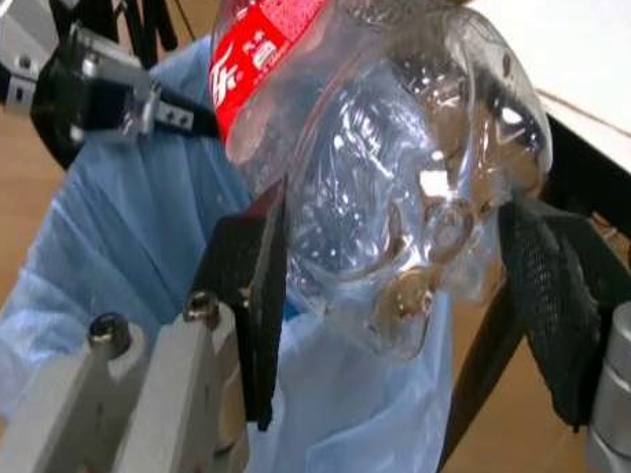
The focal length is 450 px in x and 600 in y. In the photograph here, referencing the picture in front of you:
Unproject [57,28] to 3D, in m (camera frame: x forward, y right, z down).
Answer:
(0.259, -0.148, -0.090)

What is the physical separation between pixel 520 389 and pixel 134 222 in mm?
921

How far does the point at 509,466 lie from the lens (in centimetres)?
90.0

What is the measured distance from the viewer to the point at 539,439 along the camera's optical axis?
3.005 ft

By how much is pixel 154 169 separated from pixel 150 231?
1.27 inches

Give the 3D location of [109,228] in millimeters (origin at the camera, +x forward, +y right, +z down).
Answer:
(296, -133, -4)

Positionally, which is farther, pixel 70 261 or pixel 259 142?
pixel 70 261

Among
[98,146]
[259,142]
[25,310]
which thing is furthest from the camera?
[98,146]

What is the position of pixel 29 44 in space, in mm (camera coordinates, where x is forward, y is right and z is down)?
(249, -157, -80)

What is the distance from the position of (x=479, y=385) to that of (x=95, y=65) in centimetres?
52.6

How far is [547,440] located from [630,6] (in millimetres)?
794

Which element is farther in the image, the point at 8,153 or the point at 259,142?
the point at 8,153

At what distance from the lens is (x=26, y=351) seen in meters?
0.23

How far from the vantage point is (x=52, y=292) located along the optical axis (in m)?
0.26

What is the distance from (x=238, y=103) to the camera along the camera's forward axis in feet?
0.59

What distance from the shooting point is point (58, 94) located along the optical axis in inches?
10.30

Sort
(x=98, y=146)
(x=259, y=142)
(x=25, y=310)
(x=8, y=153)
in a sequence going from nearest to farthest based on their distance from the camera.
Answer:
(x=259, y=142) → (x=25, y=310) → (x=98, y=146) → (x=8, y=153)

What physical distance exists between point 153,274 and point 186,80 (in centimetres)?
10.6

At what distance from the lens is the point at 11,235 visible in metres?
1.43

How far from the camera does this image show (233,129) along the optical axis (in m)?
0.18

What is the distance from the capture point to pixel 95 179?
0.29 m

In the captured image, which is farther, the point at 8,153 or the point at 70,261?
the point at 8,153

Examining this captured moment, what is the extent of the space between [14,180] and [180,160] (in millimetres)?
1551
